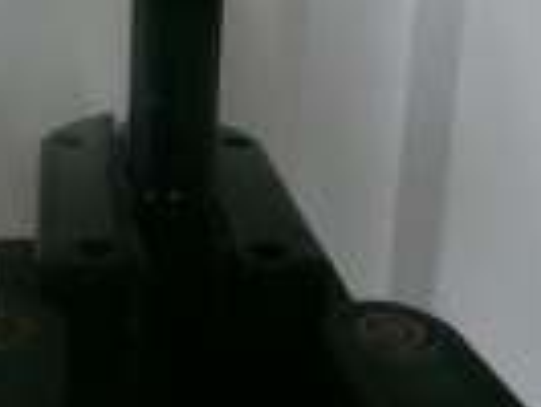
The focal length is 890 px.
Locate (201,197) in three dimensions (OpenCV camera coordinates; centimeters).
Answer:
(-0.7, -0.1, 8.5)

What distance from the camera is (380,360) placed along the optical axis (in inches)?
2.97

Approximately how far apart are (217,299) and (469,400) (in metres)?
0.02

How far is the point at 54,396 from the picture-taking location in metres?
0.07

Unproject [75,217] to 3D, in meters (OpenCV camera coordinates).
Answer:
(-0.019, 0.001, 0.086)

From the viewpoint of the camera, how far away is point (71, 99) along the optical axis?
0.596 feet

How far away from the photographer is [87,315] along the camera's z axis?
0.08 m

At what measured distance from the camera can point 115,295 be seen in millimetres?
78

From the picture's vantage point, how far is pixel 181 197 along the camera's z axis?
3.34 inches

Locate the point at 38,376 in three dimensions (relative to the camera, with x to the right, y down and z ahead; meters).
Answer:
(-0.018, 0.013, 0.067)

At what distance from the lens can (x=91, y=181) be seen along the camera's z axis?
9.3 cm

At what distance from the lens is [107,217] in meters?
0.09

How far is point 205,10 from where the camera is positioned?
8.1cm
